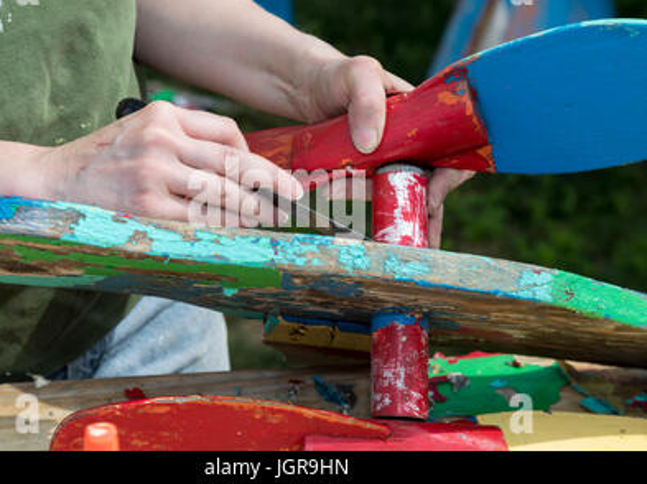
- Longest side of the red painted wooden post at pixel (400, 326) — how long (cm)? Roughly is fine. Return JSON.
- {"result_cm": 17}
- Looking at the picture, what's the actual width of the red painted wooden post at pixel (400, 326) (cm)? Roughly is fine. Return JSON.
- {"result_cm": 3}
